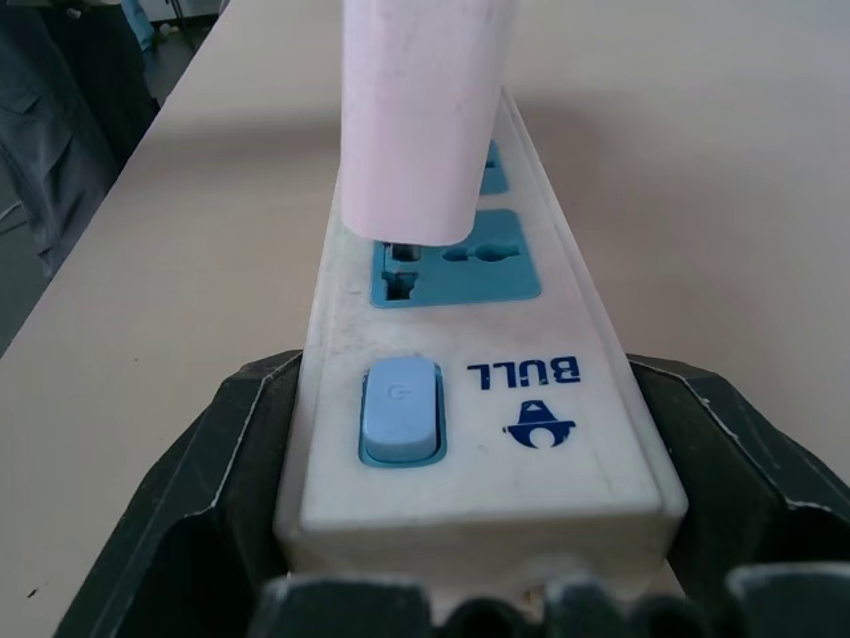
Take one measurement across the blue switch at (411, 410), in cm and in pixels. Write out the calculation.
Actual size ~ 1.1 cm
Opposite edges: (363, 410), (438, 410)
Size in the image = 438 - 363 = 75 px
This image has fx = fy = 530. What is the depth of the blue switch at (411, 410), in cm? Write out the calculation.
Distance from the camera = focal length * actual size / size in the image = 530 * 1.1 / 75 = 7.8 cm
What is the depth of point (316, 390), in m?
0.081
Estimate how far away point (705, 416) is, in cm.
6.7
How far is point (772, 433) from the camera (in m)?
0.064
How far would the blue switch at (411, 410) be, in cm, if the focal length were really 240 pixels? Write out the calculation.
Distance from the camera = focal length * actual size / size in the image = 240 * 1.1 / 75 = 3.5 cm
